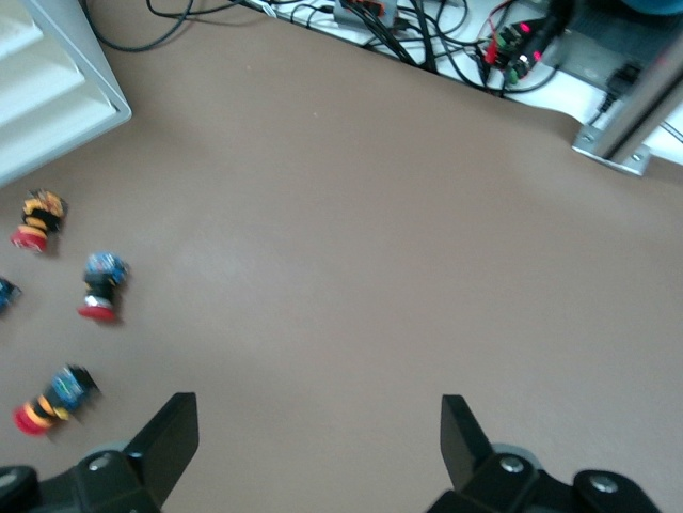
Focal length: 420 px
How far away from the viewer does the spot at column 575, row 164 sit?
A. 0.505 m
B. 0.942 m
A. 0.505 m

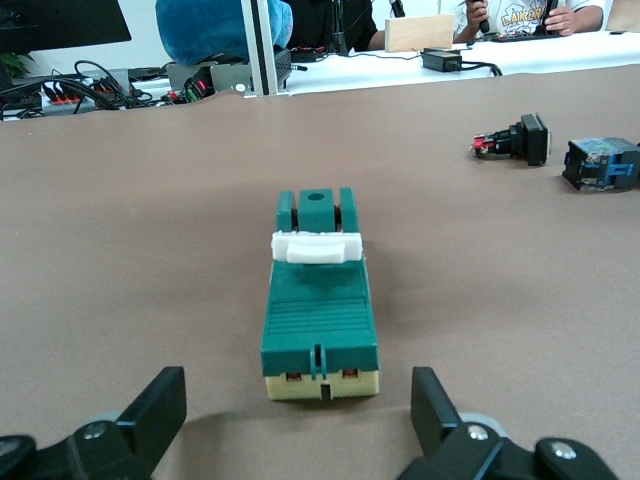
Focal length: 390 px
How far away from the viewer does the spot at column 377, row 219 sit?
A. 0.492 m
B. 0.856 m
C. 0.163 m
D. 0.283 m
D. 0.283 m

